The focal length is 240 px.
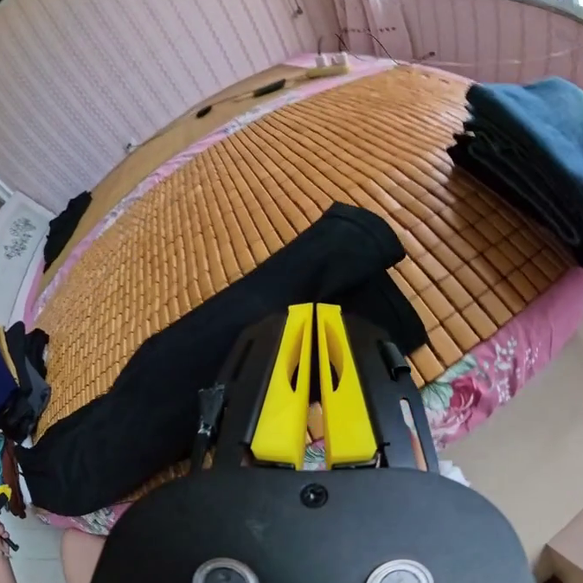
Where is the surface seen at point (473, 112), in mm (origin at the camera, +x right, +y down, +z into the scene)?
(235, -246, 215)

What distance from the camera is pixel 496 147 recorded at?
20.3cm

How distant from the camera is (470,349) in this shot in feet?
0.650

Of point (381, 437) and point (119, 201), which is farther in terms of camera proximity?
point (119, 201)

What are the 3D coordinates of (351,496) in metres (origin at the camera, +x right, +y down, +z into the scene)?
(0.012, 0.044, 0.040)

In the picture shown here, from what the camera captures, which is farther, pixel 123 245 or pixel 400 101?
pixel 123 245

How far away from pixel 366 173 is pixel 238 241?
0.795ft

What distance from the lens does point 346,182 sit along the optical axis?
374mm

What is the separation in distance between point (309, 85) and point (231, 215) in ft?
2.470

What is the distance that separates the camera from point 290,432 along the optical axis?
0.061m

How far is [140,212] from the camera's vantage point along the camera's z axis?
66.6 centimetres

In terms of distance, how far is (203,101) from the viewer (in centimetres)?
130.0

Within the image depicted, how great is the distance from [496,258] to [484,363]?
0.428 ft

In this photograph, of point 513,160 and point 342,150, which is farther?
point 342,150

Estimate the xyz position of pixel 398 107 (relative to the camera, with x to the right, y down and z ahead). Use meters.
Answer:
(0.250, -0.460, 0.466)

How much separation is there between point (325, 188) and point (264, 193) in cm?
12.5

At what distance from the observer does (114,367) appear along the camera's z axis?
38.5 cm

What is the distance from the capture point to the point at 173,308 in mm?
384

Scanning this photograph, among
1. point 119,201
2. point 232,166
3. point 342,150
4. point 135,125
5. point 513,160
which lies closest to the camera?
point 513,160

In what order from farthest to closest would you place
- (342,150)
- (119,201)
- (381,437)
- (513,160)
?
(119,201), (342,150), (513,160), (381,437)

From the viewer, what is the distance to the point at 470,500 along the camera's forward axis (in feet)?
0.106

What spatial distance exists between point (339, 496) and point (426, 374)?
0.209m

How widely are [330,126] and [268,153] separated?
0.525 feet
